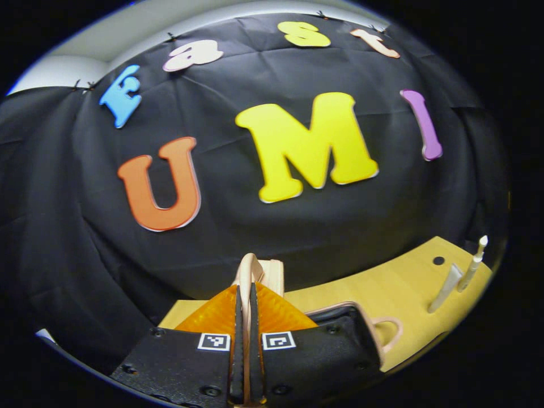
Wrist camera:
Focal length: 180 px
Can you measure the surface at (234, 260) to the surface at (344, 174)?
(A) 0.220 m
(B) 0.404 m
-> (B)
Along the viewing direction, how far away is the surface at (237, 145)?
(A) 0.768 m
(B) 0.437 m
-> (B)
depth from camera for the surface at (137, 132)
(A) 0.708 m
(B) 0.434 m
(C) 0.267 m
-> (B)
In this picture, how far from the camera is the surface at (344, 174)?
(A) 0.060 m
(B) 0.116 m
(C) 0.436 m
(D) 0.225 m
-> (C)
What is the true 3D distance from the surface at (237, 145) to the surface at (365, 140)?
(A) 0.349 m
(B) 0.188 m
(C) 0.102 m
-> (A)
